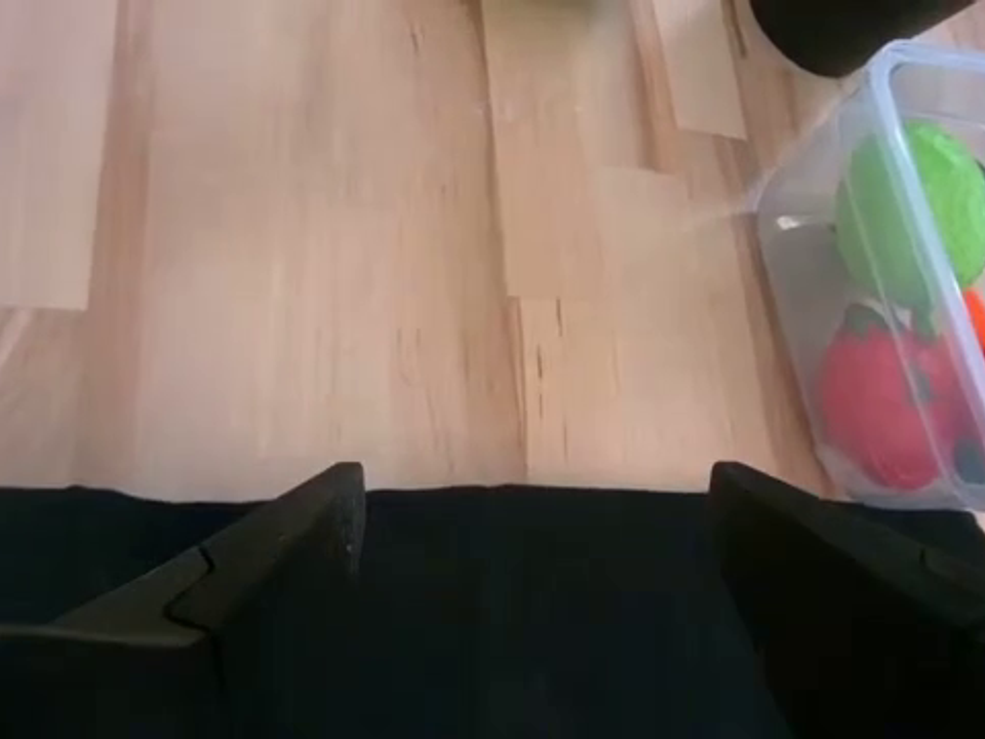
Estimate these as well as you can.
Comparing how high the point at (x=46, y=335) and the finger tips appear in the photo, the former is higher.
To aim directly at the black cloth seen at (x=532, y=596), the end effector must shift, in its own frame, down.
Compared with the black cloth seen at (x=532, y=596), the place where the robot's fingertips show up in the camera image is higher.
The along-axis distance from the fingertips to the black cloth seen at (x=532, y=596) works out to 0.079 metres.
